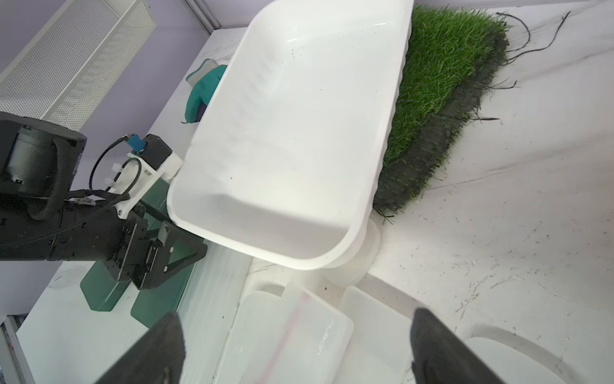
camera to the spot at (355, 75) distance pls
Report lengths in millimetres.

381 millimetres

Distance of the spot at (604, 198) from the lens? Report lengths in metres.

0.253 metres

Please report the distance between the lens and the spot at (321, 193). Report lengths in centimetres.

33.8 centimetres

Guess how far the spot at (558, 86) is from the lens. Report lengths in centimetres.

30.0 centimetres

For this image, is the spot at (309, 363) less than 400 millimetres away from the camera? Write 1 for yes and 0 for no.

1

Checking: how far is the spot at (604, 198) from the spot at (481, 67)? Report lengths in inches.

6.4 inches

